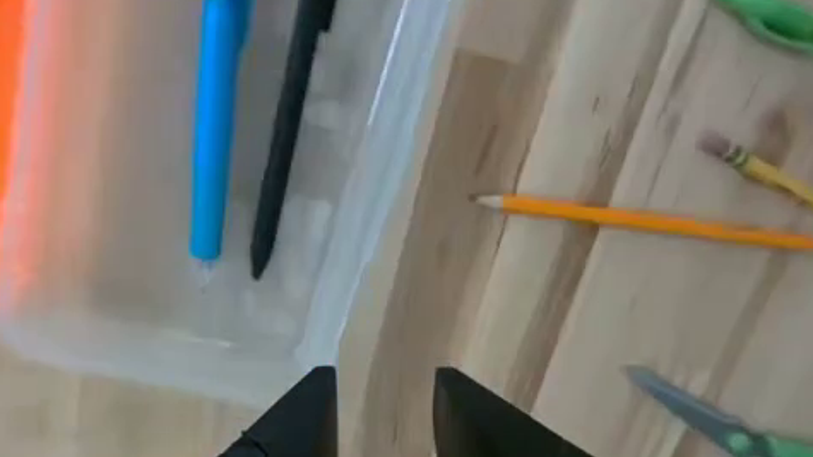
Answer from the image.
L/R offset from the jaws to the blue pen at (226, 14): 5 centimetres left
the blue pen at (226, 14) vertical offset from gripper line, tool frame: 8 centimetres up
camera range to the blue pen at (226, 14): 20 centimetres
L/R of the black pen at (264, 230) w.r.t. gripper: Left
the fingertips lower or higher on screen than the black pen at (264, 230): Lower
